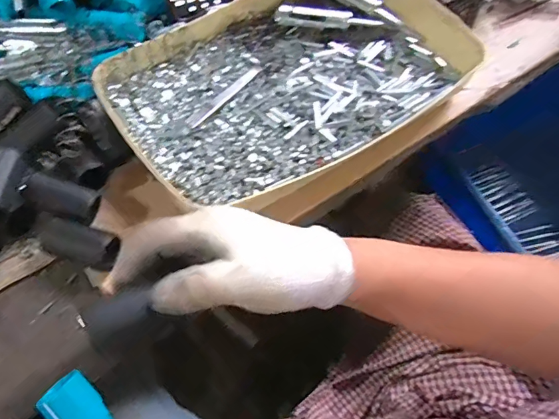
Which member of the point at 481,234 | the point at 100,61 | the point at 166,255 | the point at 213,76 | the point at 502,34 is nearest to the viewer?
the point at 166,255

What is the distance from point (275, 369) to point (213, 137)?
0.609 m

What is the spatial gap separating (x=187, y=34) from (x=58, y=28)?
0.437 ft

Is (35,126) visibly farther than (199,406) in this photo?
No

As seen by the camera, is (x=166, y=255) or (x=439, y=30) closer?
(x=166, y=255)

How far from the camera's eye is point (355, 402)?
0.514m

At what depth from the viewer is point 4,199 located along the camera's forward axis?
328mm

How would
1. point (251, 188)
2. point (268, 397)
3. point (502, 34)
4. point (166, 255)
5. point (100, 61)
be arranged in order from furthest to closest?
point (268, 397) > point (502, 34) > point (100, 61) > point (251, 188) > point (166, 255)

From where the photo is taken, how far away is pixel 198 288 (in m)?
0.235

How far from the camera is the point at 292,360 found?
85.8 cm

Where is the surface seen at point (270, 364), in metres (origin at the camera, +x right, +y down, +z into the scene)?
(-0.021, 0.308, 0.859)

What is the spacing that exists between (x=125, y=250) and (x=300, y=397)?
683mm

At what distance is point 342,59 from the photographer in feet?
1.530

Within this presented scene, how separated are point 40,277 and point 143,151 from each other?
145 mm

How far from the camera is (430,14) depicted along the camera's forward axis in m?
0.474

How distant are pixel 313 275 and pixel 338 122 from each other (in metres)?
0.178

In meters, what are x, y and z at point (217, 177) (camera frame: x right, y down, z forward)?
(-0.054, -0.027, 0.359)

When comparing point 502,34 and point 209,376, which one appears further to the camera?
point 209,376

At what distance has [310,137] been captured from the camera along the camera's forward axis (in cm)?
38.0

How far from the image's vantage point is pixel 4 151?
13.86 inches

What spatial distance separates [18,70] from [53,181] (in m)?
0.134

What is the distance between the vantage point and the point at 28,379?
0.331 metres

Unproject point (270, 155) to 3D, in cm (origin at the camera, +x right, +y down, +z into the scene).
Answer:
(-0.9, -4.5, 37.1)
